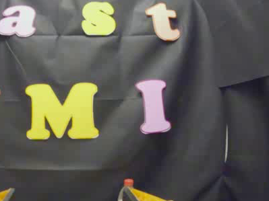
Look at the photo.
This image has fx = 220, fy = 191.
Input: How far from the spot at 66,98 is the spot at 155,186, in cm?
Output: 71.9 cm
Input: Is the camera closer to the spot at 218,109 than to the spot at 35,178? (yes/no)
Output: no
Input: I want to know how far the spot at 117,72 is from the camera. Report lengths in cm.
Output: 112.4 cm
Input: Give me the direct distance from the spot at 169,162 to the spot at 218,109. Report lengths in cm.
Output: 42.2 cm
